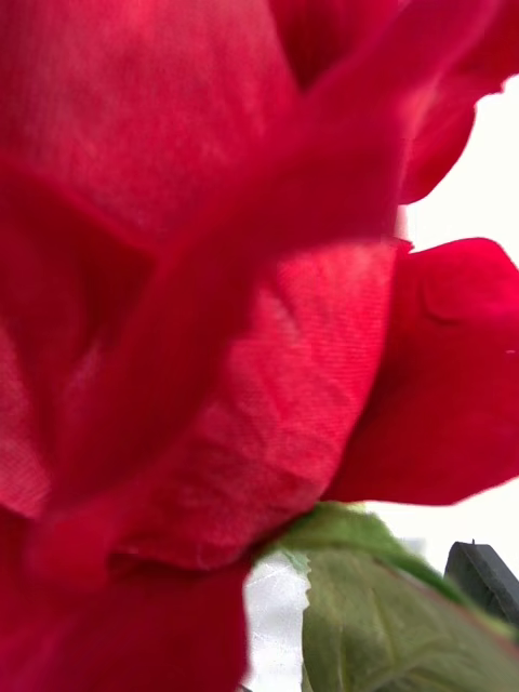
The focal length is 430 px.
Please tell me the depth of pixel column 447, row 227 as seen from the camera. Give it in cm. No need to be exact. 9
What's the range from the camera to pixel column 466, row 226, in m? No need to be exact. 0.09
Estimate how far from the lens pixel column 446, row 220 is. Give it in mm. 87
